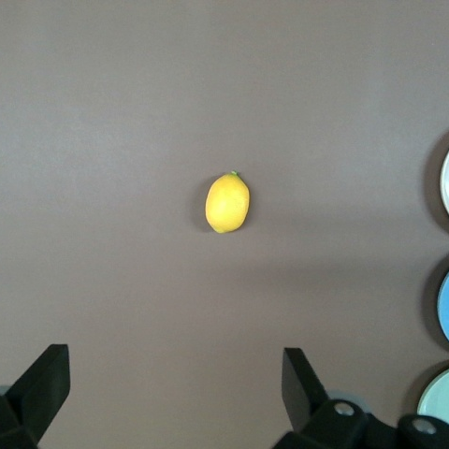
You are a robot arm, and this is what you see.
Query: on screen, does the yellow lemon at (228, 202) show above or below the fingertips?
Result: The yellow lemon at (228, 202) appears above the fingertips in the picture.
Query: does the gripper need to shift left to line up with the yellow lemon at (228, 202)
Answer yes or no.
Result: no
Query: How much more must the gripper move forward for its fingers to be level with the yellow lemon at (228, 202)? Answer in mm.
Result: To be level with the yellow lemon at (228, 202), the gripper must still advance 359 mm.
